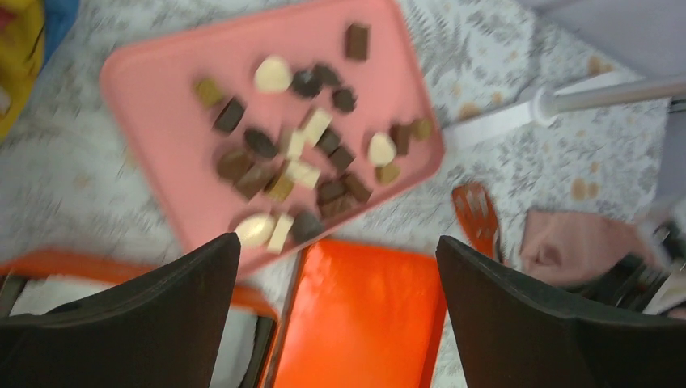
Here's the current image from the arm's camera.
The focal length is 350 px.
- If a right-to-left scan line sweeps across the photo, does it pass the gripper after or before the chocolate located at x=230, y=117?
(1) after
(2) before
- (2) before
- To tap the chocolate located at x=230, y=117 on the edge farthest from the gripper, which edge should the gripper aim for, right or left as seen by the camera?
(1) right
(2) left
- (2) left
- If the gripper is at the image centre, which way, left or right, must it move in the image to reach the pink tray located at x=153, y=69?
(1) left
(2) right
- (1) left
